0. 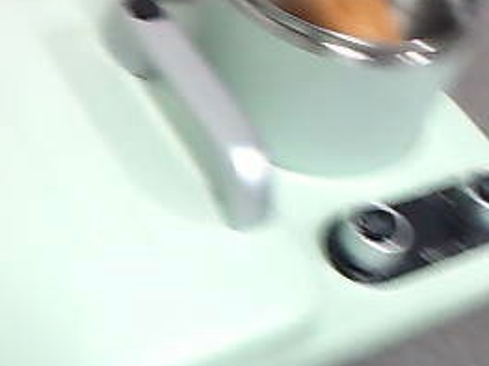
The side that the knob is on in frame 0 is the right.
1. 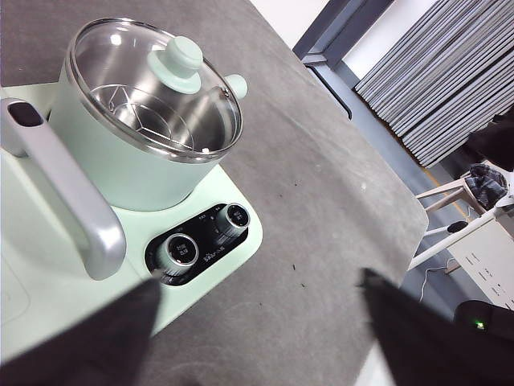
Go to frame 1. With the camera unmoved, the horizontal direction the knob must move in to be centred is right.
